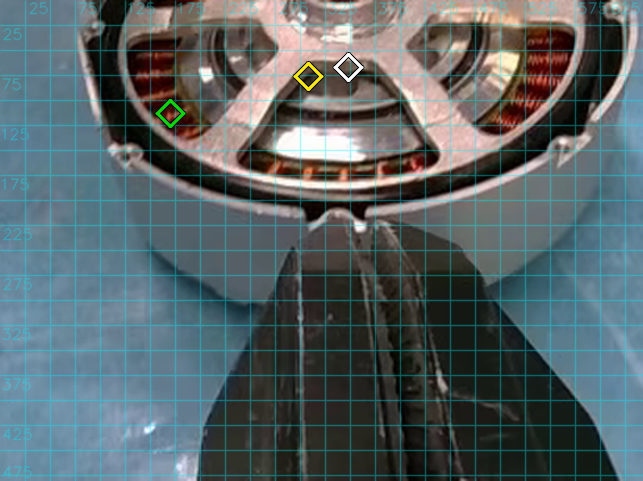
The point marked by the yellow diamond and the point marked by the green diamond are 23 mm apart.
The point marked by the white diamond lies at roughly 130 mm from the camera.
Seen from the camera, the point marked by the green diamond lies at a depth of 130 mm.
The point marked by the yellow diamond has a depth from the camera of 131 mm.
